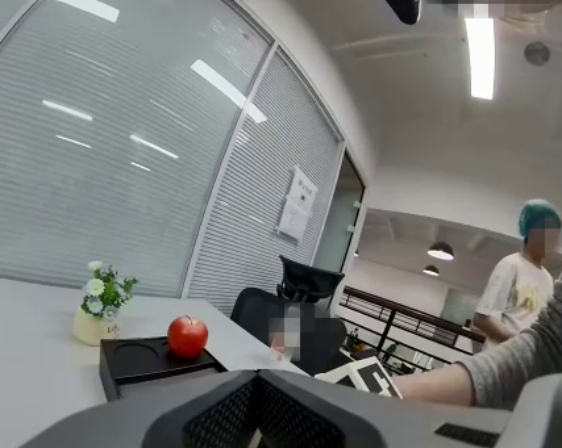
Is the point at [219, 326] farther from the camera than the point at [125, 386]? Yep
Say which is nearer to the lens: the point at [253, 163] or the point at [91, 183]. The point at [91, 183]
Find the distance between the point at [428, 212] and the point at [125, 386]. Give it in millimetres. 3169 millimeters
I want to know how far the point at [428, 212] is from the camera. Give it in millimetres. 2422 millimeters
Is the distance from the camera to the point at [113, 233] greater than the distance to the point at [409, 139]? Nope
